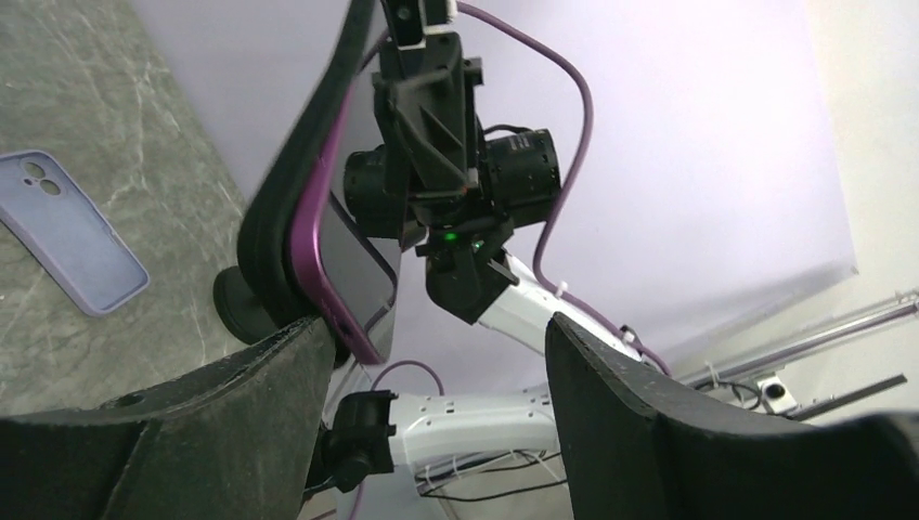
Forward distance along the gripper's axis, fingertips to the lavender case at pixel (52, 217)?
Answer:
~20.4 cm
On which side, left or right, of the fingers is the lavender case?
Answer:
left
